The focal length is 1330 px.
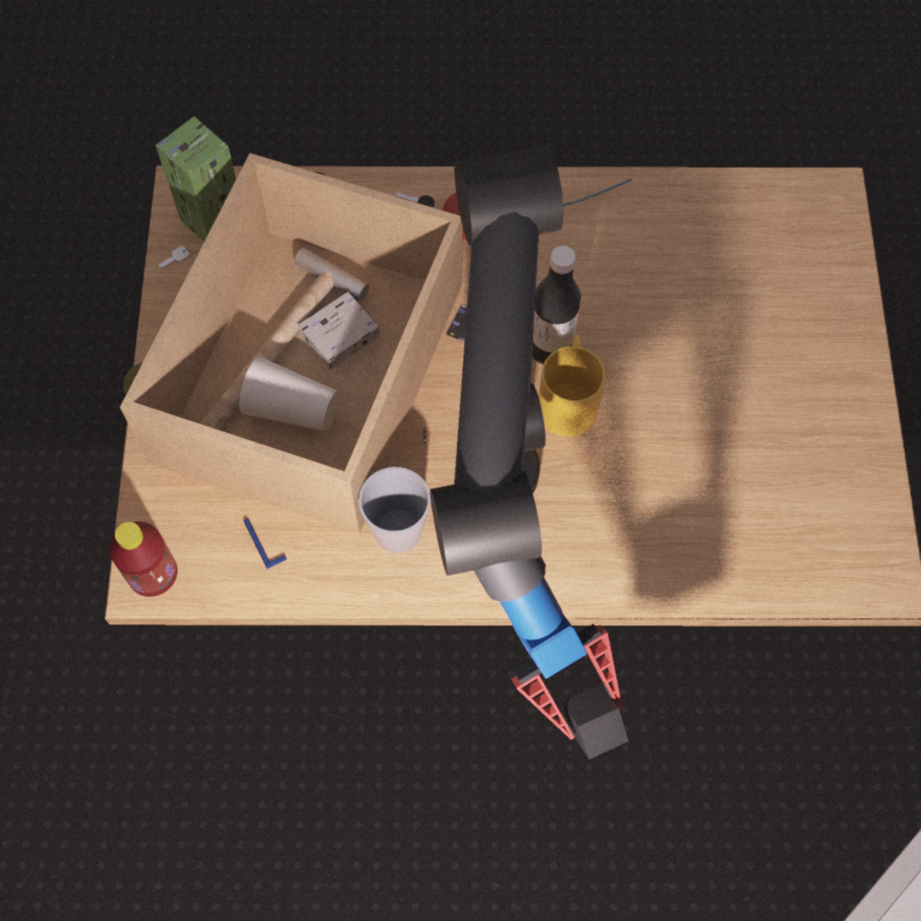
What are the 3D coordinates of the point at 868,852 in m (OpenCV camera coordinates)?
(0.699, 0.672, 2.288)

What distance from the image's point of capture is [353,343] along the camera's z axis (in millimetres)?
1817

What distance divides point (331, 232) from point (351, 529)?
1.410 feet

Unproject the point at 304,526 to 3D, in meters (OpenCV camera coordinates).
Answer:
(-0.204, 0.086, 1.740)

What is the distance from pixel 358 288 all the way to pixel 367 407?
0.571 ft

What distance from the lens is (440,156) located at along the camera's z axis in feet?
9.445

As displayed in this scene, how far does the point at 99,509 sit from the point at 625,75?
4.865 ft

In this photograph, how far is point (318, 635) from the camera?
8.010ft

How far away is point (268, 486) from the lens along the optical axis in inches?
66.64

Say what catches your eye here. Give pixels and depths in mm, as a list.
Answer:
- cup (286, 396): 1736 mm
- bottle (143, 558): 1606 mm

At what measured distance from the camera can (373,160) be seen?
287.3 centimetres

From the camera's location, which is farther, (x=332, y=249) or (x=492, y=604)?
(x=332, y=249)

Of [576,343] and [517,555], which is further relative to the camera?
[576,343]

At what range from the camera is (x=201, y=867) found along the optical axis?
7.462 feet

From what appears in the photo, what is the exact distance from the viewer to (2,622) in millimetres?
2450

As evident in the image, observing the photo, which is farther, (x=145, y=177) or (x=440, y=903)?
(x=145, y=177)

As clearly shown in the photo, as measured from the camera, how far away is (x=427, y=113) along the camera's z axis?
115.16 inches

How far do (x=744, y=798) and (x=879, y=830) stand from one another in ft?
0.767
